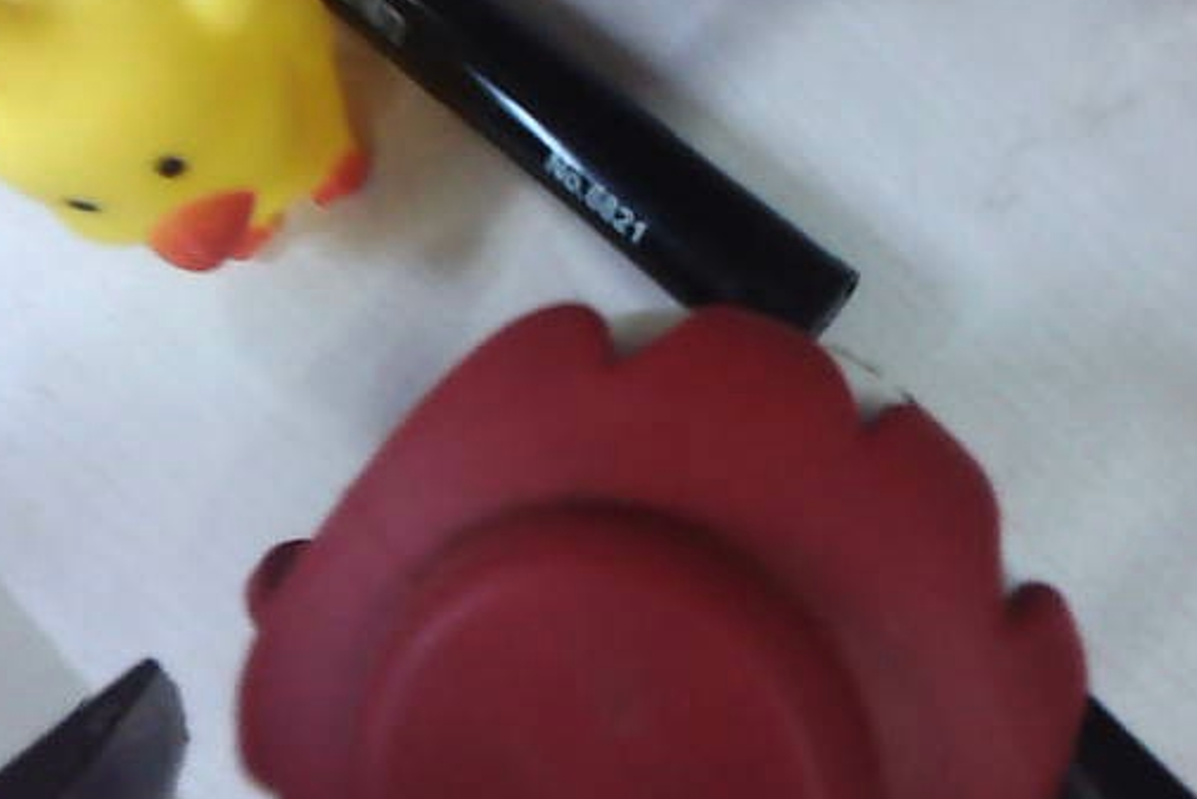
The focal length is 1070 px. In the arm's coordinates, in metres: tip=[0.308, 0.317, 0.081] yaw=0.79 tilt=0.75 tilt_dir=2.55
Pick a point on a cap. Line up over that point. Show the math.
Cap: pixel (664, 629)
Where the gripper would land: (602, 667)
Error right in the image ≈ 0.011 m
Error up in the image ≈ 0.008 m
Image right, in the arm's axes = (cos(yaw), sin(yaw)) = (cos(0.79), sin(0.79)) = (0.704, 0.710)
Image up, in the arm's axes = (-sin(yaw), cos(yaw)) = (-0.710, 0.704)
Move = error right × image right + error up × image up = 0.011 × (0.704, 0.710) + 0.008 × (-0.710, 0.704) = (0.002, 0.013) m
Goal = tip + move = (0.308, 0.317) + (0.002, 0.013) = (0.310, 0.330) m
Length of the move = √(0.002² + 0.013²) = 0.013 m
Lined up before moving (within 0.02 m)? 0.013 < 0.02, so yes
